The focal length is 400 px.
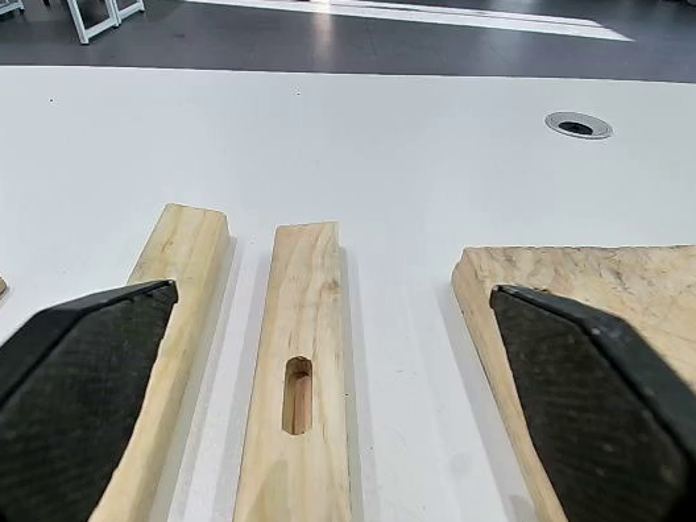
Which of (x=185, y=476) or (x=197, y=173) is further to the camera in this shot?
(x=197, y=173)

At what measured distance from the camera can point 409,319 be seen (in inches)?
8.02

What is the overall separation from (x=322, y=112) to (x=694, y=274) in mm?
316

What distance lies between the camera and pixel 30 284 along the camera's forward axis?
0.703 ft

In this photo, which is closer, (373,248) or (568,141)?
(373,248)

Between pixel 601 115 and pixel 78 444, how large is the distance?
0.499 meters

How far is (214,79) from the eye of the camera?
0.447 m

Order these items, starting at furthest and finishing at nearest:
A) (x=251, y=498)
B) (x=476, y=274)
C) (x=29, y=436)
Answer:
(x=476, y=274)
(x=251, y=498)
(x=29, y=436)

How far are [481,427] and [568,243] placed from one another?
0.497 feet

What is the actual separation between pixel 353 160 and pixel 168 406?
239 millimetres

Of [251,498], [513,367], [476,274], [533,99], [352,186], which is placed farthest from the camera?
[533,99]

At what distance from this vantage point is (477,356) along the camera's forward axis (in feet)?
0.618

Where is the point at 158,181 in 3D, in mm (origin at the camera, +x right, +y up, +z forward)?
(-138, 58, 293)

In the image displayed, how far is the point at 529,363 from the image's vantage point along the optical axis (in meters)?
0.080

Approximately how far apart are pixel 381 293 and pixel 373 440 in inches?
3.23

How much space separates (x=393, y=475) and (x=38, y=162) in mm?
336

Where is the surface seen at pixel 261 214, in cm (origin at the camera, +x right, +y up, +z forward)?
(-5.8, 3.1, 26.8)

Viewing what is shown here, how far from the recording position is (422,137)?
0.364 meters

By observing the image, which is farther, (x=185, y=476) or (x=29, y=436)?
(x=185, y=476)

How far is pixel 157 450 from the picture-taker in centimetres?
13.6

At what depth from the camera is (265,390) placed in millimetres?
145

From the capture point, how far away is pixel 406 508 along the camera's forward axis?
5.40 inches

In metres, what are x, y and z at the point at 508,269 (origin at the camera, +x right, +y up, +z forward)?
(0.079, -0.004, 0.197)
